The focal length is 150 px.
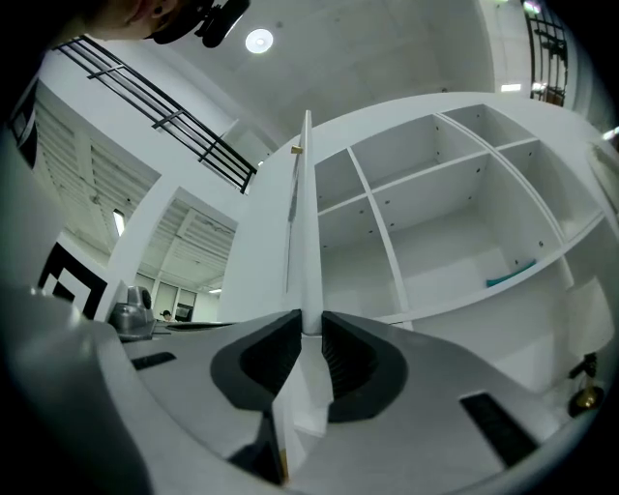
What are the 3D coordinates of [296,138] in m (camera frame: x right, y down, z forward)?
(-0.228, -1.595, 1.939)

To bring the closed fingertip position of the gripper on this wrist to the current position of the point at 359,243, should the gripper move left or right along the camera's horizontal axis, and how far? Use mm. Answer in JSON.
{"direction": "right", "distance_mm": 205}

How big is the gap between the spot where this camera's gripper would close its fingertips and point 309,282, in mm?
25

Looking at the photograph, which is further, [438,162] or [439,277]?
[438,162]

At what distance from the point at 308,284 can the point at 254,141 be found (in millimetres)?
5080

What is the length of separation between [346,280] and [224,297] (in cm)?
113.2

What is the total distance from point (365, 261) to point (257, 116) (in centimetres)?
438.7

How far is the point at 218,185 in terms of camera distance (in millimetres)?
1562

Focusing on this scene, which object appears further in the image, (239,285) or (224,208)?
(224,208)

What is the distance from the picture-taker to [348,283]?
0.544 m

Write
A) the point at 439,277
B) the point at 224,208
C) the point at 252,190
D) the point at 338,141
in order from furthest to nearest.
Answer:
the point at 252,190
the point at 224,208
the point at 338,141
the point at 439,277

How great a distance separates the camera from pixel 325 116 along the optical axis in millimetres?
3413

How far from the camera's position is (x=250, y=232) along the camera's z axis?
135.5 cm

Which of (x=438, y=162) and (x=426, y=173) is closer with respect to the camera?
(x=426, y=173)

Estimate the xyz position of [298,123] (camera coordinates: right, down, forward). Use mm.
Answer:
(-389, -3583, 3622)

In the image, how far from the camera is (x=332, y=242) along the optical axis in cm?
58.8

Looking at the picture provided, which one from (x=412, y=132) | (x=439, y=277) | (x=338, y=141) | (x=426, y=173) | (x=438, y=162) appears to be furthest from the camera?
(x=338, y=141)

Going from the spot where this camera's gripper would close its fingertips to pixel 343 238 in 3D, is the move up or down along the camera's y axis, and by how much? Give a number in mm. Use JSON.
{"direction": "up", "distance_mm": 73}

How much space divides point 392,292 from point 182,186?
192.9cm

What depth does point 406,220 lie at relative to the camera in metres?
0.472

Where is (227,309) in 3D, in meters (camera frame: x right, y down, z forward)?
(-0.678, 0.541, 1.030)

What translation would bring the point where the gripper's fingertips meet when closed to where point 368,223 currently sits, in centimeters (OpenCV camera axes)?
(20.4, -12.1, 38.1)

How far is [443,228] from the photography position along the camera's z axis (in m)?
0.419

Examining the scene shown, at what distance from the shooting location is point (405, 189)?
1.155 ft

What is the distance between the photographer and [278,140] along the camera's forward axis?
336.6 centimetres

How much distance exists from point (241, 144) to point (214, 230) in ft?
10.591

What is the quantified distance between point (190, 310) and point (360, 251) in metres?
8.249
